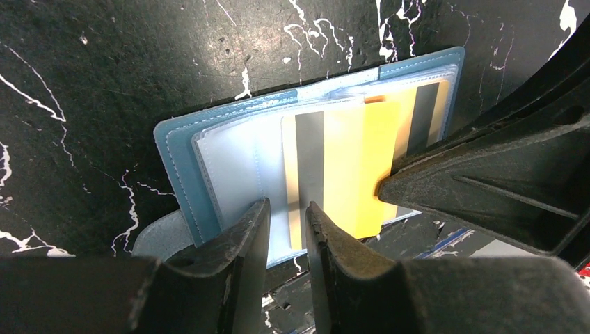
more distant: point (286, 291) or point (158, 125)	Point (286, 291)
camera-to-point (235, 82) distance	11.6 cm
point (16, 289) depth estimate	3.1 cm
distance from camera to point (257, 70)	11.7 cm
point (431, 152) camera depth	14.6 cm
